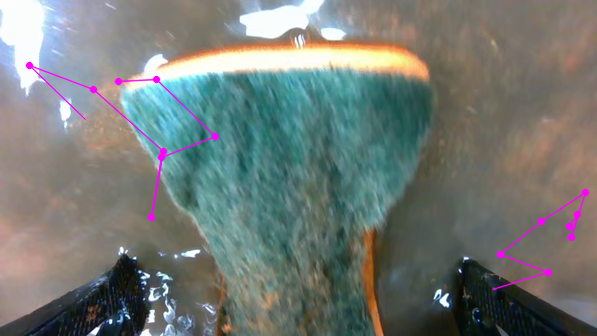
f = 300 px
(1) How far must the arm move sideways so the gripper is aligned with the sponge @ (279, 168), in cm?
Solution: 0.4 left
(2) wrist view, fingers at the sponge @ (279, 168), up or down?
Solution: up
